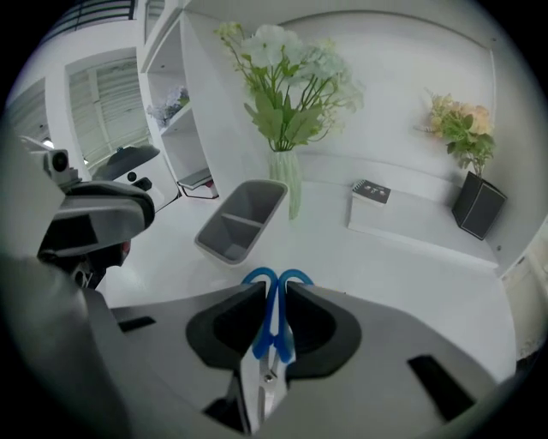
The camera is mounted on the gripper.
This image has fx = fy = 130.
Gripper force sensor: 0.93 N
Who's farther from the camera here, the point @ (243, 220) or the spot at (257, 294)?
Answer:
point @ (243, 220)
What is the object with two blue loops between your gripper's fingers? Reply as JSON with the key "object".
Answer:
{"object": "scissors"}
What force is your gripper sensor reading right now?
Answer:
My gripper force sensor reads 0.93 N.
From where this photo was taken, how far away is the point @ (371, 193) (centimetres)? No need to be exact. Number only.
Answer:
26
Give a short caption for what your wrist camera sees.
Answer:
Gripper holding scissors above a white table
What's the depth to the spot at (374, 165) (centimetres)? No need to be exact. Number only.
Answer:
28
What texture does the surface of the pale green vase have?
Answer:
The vase has vertical ridges running along its sides.
